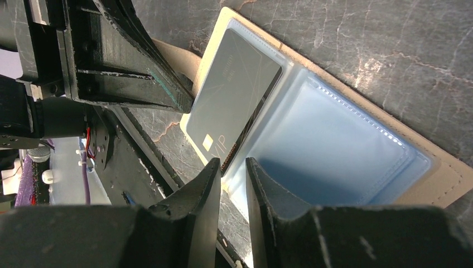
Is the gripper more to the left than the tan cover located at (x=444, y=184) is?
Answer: yes
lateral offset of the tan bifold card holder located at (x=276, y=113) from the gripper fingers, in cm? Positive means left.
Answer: -2.4
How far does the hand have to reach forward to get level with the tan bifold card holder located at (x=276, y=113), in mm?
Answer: 11
